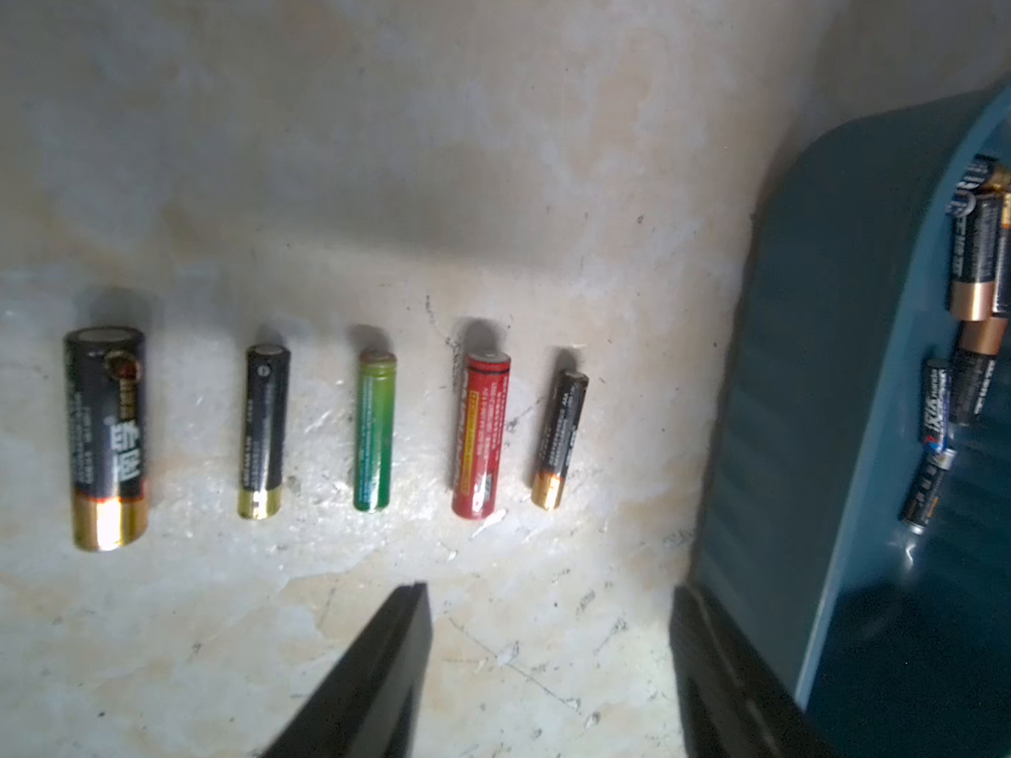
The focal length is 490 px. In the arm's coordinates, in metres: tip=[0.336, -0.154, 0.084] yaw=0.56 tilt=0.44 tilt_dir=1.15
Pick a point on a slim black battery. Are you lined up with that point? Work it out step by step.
Slim black battery: pixel (266, 357)
Where the gripper would land: (496, 468)
Offset right in the image ≈ -0.055 m
Offset up in the image ≈ 0.038 m
Image right, in the arm's axes = (cos(yaw), sin(yaw)) = (cos(0.56), sin(0.56)) = (0.847, 0.531)
Image up, in the arm's axes = (-sin(yaw), cos(yaw)) = (-0.531, 0.847)
Move = offset right × image right + offset up × image up = -0.055 × (0.847, 0.531) + 0.038 × (-0.531, 0.847) = (-0.067, 0.003) m
Goal = tip + move = (0.336, -0.154) + (-0.067, 0.003) = (0.269, -0.151) m
Length of the move = √((-0.067)² + 0.003²) = 0.067 m
Lined up (within 0.02 m)? 0.067 ≥ 0.02, so no
